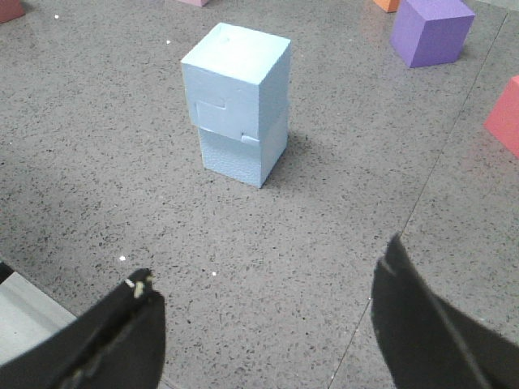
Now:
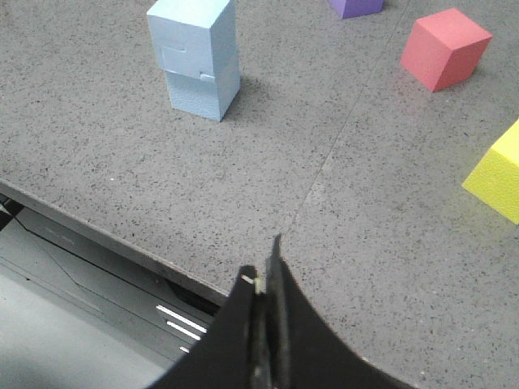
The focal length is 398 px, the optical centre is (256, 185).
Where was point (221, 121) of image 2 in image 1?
[262, 187]
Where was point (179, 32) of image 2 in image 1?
[220, 85]
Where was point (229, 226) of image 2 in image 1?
[265, 340]
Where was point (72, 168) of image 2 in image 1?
[76, 239]
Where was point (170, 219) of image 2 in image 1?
[189, 322]
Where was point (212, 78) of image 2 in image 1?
[256, 141]
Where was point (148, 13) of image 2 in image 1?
[183, 61]
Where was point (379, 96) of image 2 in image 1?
[459, 168]
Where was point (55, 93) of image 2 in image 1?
[71, 141]
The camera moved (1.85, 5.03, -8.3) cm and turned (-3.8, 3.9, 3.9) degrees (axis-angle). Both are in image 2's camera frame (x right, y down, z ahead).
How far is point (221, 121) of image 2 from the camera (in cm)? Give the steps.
In image 1: (262, 187)
Lens distortion: small
Without the rotation = (262, 187) rotated by (3.8, -3.9, -3.9) degrees = (234, 161)
Shift in y = 161 - 121 = 40 px
Pixels from centre = 161 - 185 = -24 px
Depth = (focal length · move down - pixels from centre · move ahead) / shift = (398 · 5.03 - (-24) · (-8.3)) / 40 = (2001.94 - 199.2) / 40 = 1802.74 / 40 = 45.1 cm
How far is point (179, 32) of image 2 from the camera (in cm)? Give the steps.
In image 1: (220, 85)
Lens distortion: small
Without the rotation = (220, 85) rotated by (3.8, -3.9, -3.9) degrees = (184, 59)
Shift in y = 59 - 32 = 27 px
Pixels from centre = 59 - 185 = -126 px
Depth = (focal length · move down - pixels from centre · move ahead) / shift = (398 · 5.03 - (-126) · (-8.3)) / 27 = (2001.94 - 1045.8) / 27 = 956.14 / 27 = 35.4 cm
